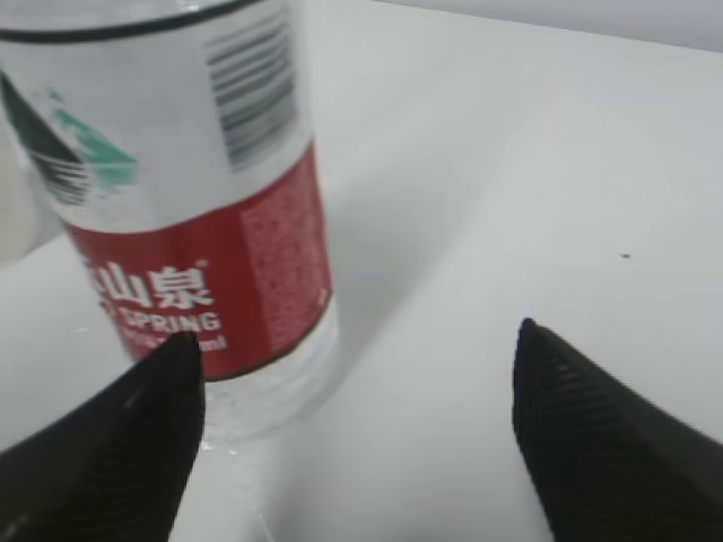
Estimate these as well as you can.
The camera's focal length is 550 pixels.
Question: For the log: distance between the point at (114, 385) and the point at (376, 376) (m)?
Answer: They're about 0.103 m apart.

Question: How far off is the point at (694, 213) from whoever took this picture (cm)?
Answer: Looks like 23.1 cm.

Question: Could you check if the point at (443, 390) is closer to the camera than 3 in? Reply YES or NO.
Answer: NO.

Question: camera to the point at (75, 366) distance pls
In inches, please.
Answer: The depth is 7.8 in.

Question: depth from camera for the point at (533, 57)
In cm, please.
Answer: Approximately 35.7 cm.

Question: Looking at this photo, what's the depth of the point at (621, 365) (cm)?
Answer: It's about 17.9 cm away.

